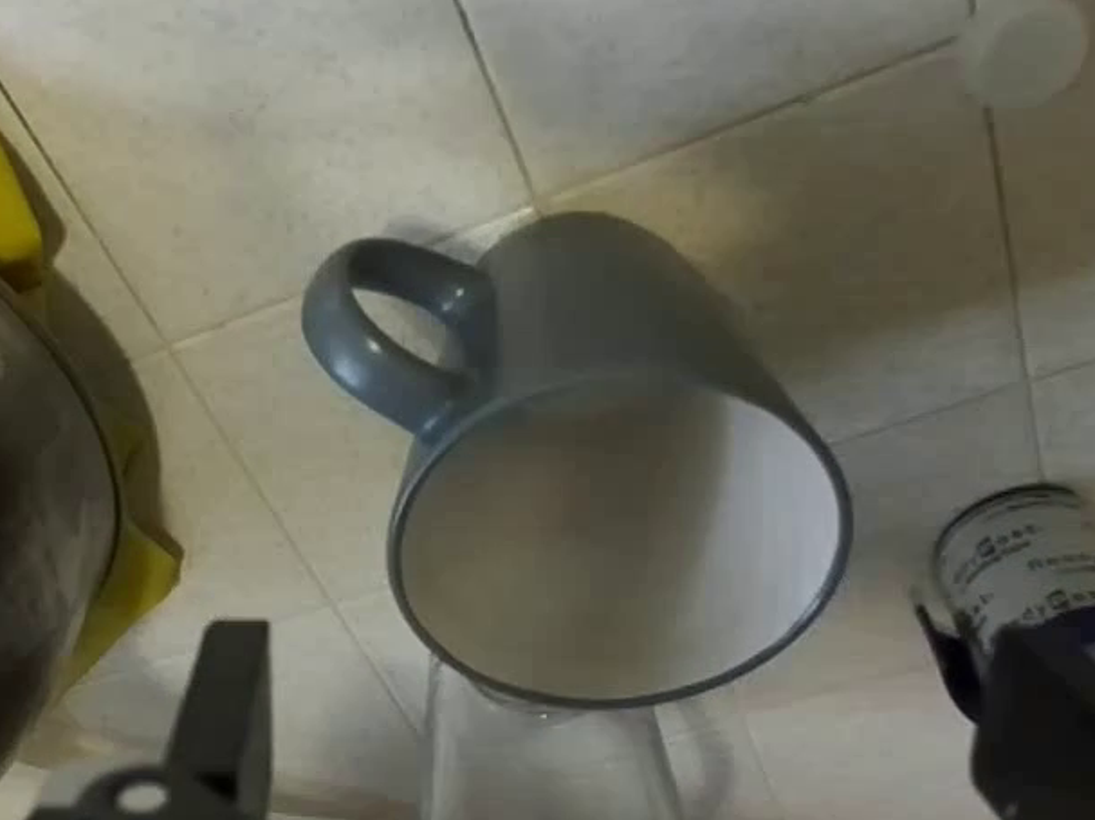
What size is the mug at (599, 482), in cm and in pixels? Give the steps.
True size ≈ 12.1 cm
Opposite edges: (513, 233), (674, 698)
Size in pixels = √((674 - 513)² + (698 - 233)²) = 492 px
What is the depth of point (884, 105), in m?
0.322
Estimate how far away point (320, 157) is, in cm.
33.2
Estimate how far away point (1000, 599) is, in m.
0.381
